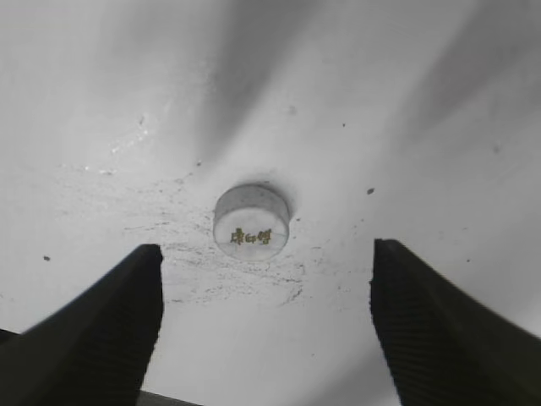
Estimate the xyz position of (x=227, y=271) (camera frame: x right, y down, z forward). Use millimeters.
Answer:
(-20, 37, 185)

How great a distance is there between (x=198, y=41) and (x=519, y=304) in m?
0.183

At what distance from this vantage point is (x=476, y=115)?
0.134 meters

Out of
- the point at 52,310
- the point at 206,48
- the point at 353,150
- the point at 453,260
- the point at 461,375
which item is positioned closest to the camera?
the point at 461,375

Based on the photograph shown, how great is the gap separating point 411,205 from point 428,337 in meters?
0.081

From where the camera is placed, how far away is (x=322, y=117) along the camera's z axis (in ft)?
0.447

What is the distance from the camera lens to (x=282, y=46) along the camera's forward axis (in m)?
0.122

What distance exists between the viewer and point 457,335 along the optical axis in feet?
0.242

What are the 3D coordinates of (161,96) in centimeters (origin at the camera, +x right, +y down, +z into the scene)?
(-3.6, -2.9, 13.3)

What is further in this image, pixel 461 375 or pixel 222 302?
pixel 222 302

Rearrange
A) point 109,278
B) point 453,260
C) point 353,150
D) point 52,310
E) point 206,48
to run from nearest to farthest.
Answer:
point 109,278, point 206,48, point 353,150, point 453,260, point 52,310

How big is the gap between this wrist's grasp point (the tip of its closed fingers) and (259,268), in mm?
64

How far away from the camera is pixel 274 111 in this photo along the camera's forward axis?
0.135m

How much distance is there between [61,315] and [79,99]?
7.7 cm

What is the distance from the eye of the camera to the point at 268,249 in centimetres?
15.9

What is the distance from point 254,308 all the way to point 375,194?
3.42 inches

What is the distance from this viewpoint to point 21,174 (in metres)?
0.154

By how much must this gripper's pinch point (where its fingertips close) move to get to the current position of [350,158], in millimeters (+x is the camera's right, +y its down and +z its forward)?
(29, -36, 25)

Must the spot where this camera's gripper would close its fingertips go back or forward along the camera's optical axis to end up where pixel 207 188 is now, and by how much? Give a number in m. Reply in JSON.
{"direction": "forward", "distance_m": 0.035}

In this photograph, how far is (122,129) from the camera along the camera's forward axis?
0.462ft

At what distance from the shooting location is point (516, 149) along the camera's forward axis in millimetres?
142

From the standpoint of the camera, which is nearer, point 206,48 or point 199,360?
point 206,48

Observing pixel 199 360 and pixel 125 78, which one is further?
pixel 199 360

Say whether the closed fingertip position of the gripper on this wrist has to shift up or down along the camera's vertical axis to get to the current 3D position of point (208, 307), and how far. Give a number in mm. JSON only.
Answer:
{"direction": "down", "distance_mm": 33}

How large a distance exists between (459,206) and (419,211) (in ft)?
0.047

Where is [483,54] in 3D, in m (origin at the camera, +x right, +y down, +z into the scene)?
(0.061, -0.039, 0.122)

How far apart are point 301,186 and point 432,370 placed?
0.083 meters
